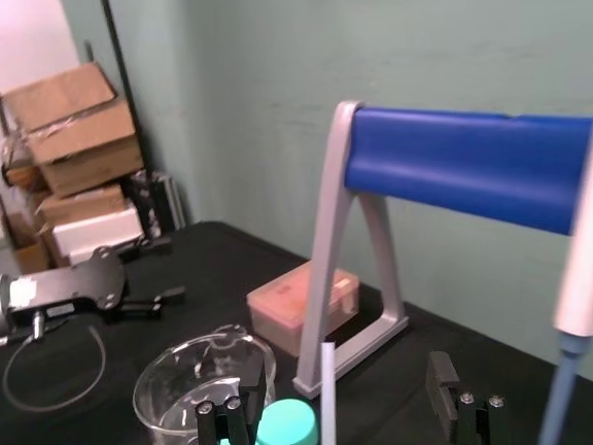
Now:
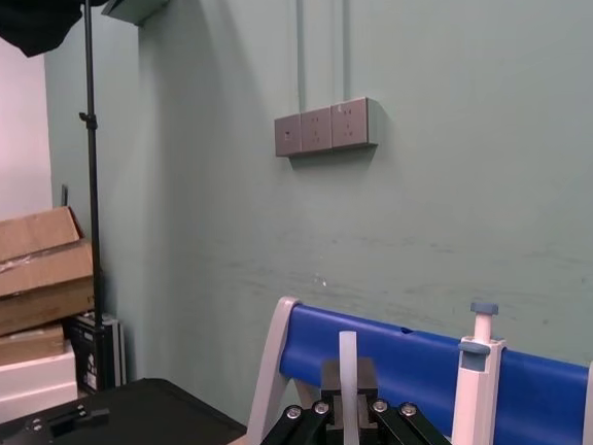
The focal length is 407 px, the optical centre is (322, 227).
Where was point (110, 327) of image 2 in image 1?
[162, 183]
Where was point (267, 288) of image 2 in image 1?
[313, 126]
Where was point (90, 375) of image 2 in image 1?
[153, 228]
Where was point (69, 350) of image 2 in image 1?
[131, 207]
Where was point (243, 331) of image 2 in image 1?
[292, 174]
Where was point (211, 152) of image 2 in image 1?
out of view
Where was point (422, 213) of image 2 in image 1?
[499, 9]
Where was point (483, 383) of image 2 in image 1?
out of view
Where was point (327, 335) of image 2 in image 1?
[401, 134]
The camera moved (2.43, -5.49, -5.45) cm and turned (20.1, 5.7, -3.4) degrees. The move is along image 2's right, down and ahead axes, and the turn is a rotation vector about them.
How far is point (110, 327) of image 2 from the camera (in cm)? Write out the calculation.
Match in image 1: (162, 183)
Lens distortion: small
With the camera's turn undone = (162, 183) rotated by (-20.1, -5.7, 3.4) degrees = (108, 318)
Parallax in y = 318 − 327 = -9 px, too small to triangulate
Depth ≈ 152.2 cm
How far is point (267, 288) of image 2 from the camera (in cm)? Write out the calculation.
Match in image 1: (313, 126)
Lens distortion: small
With the camera's turn undone = (313, 126) rotated by (-20.1, -5.7, 3.4) degrees = (274, 269)
Parallax in y = 269 − 288 = -19 px
Pixels from centre = 269 − 227 = 42 px
Depth = (focal length × move down − pixels from centre × move ahead) ÷ parallax = (407 × (-5.49) − 42 × (-5.45)) ÷ (-19) = (-2234.43 − (-228.9)) ÷ (-19) = -2005.53 ÷ (-19) = 105.6 cm
